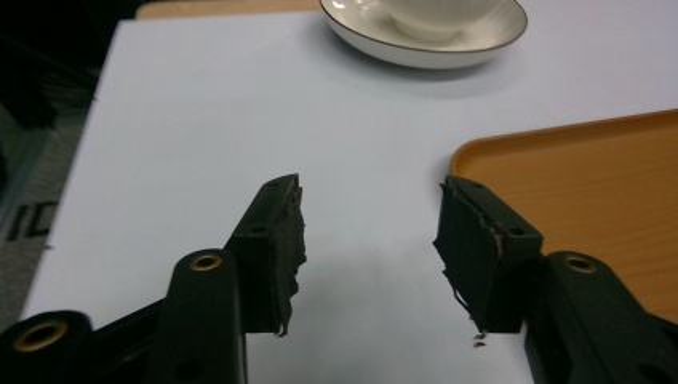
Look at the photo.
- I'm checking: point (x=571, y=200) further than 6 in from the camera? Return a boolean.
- true
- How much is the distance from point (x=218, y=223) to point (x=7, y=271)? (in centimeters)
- around 99.4 cm
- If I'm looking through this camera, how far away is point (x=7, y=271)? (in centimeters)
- around 83.1 cm
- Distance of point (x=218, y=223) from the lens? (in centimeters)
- around 18.4 cm
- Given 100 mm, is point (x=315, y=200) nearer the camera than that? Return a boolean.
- false
